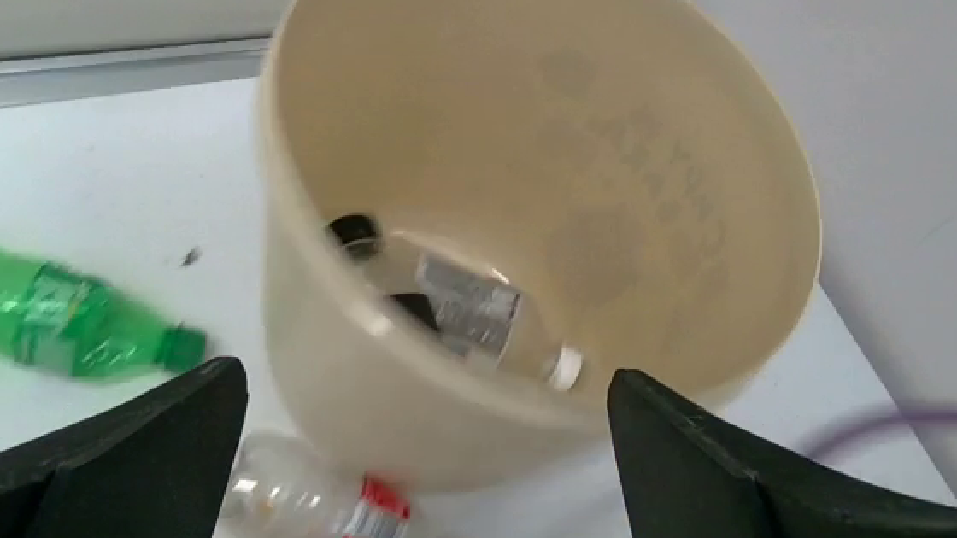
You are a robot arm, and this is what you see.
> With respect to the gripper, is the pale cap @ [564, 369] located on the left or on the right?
right
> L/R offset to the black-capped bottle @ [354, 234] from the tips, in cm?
5.4 centimeters to the left
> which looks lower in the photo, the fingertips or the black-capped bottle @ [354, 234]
the fingertips
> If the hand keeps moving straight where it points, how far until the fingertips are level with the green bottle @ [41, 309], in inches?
5.4 inches
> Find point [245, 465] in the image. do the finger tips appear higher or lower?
higher
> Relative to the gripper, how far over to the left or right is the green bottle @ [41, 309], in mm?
211 millimeters to the left
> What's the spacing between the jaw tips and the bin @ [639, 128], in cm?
27.7 centimeters
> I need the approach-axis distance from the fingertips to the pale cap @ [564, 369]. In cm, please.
16.6 centimeters
